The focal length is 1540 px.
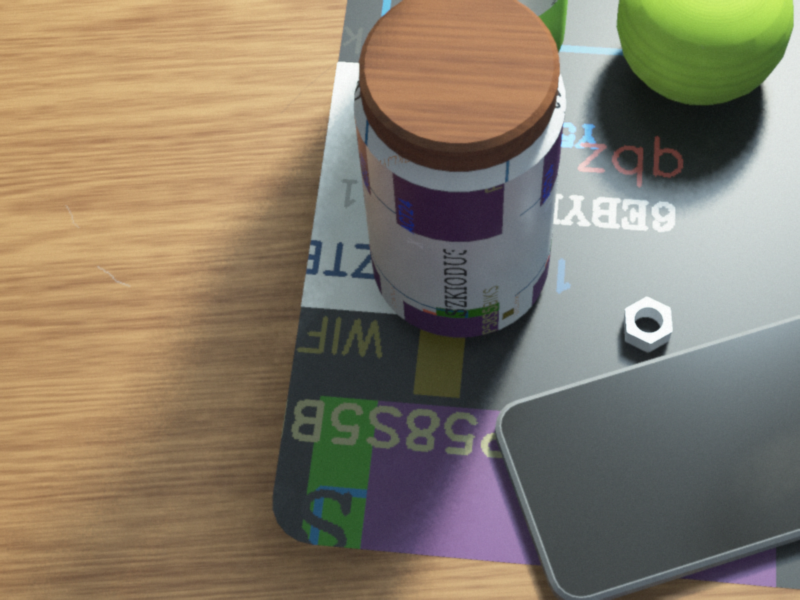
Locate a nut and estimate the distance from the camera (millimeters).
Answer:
(653, 312), 562 millimeters

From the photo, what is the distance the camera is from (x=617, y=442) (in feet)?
1.76

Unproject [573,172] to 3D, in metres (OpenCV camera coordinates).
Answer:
(0.067, -0.049, 0.596)

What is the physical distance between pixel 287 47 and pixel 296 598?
0.752 feet

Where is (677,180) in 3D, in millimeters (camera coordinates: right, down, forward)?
(107, -46, 592)

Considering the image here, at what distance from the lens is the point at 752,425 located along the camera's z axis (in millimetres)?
537

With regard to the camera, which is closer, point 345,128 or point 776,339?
point 776,339

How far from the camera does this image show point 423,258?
20.09 inches

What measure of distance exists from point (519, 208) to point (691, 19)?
4.81 inches

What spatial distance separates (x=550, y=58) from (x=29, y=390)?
232 millimetres

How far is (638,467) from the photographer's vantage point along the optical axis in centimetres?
53.2

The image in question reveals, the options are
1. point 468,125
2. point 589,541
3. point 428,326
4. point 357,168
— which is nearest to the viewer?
point 468,125

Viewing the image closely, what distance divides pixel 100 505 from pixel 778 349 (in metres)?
0.25

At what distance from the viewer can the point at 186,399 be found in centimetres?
55.9

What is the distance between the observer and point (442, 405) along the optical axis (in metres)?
0.55

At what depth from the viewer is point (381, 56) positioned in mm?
466

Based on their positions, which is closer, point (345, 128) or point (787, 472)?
point (787, 472)

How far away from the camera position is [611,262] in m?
0.58
